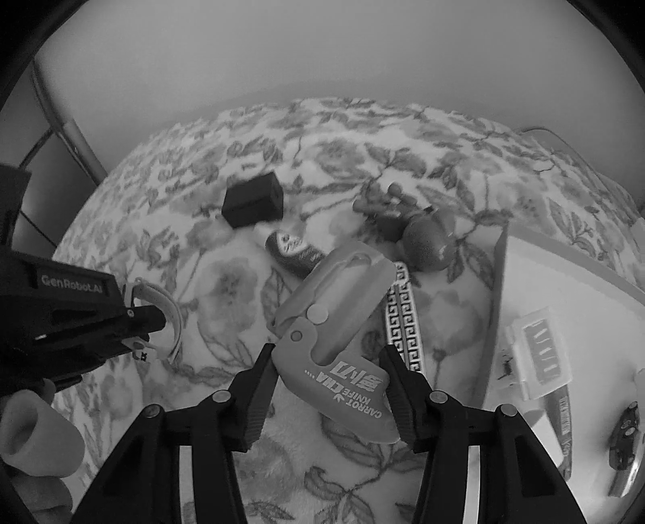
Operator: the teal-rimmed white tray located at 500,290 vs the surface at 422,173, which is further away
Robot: surface at 422,173
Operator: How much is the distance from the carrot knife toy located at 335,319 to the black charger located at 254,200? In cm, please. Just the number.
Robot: 13.7
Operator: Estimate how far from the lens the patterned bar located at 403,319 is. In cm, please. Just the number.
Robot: 14.3
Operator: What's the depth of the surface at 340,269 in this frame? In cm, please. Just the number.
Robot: 12.1
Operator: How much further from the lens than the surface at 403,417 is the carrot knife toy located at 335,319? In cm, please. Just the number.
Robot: 3.4
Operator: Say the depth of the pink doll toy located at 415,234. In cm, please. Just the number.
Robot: 14.9
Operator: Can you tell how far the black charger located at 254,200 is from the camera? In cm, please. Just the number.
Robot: 19.6
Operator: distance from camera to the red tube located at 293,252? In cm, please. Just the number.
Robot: 17.2
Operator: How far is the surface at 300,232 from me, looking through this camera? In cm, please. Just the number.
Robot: 20.6
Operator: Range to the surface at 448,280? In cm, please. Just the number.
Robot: 16.4
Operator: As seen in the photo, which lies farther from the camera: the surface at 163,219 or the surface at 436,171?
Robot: surface at 163,219
